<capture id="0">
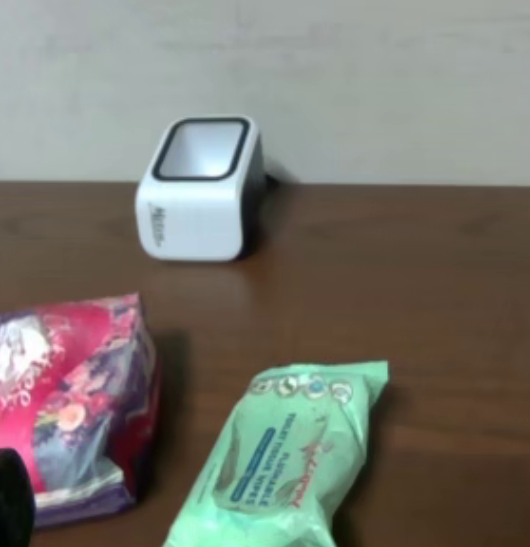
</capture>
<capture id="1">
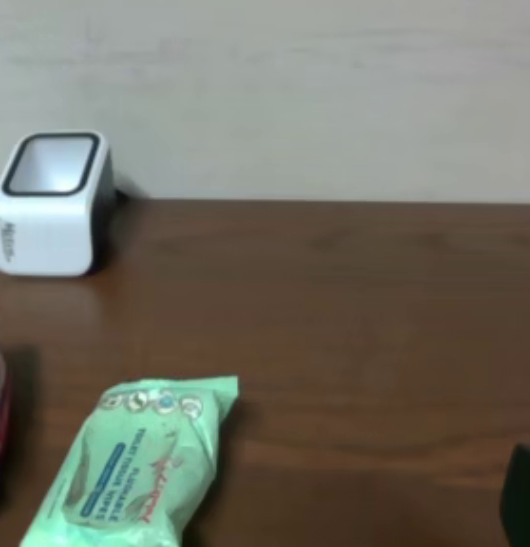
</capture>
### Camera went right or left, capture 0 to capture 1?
right

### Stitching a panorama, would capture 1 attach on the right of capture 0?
yes

